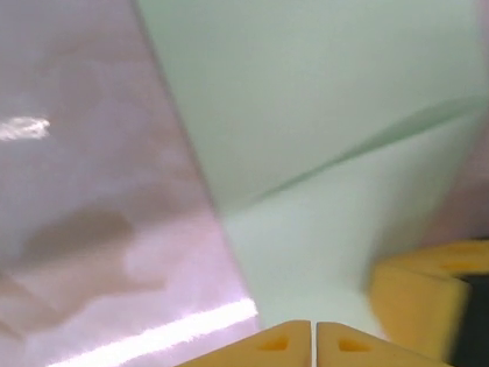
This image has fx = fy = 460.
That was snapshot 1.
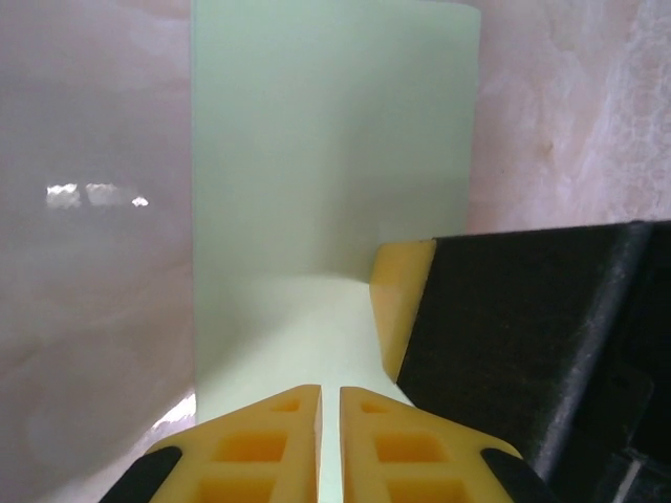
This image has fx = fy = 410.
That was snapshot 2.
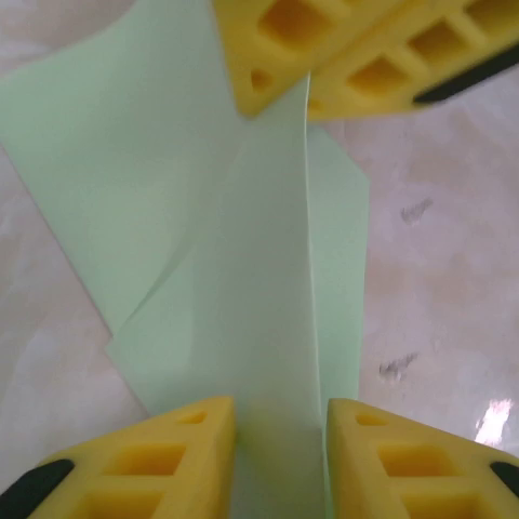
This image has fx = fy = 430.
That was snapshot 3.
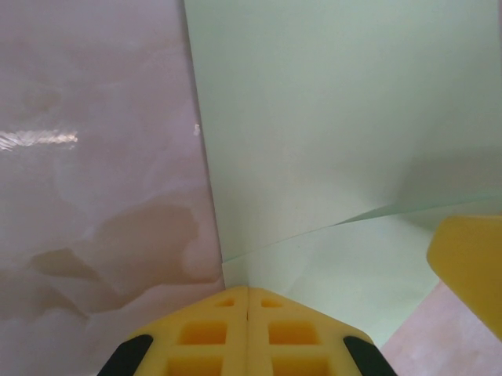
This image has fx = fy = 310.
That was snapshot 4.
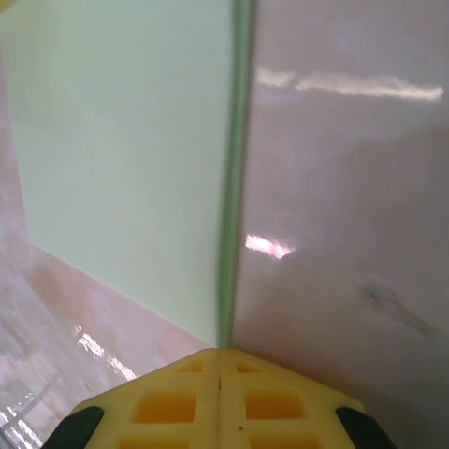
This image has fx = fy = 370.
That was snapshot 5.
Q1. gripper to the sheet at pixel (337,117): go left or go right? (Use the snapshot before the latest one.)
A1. right

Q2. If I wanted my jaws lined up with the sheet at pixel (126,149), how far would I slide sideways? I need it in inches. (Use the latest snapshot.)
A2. 1.0 in to the left

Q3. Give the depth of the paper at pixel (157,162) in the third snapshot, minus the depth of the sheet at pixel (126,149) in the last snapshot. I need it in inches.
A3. 1.6 in

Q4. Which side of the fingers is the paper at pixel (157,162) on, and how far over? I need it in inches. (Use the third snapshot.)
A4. 1.6 in to the left

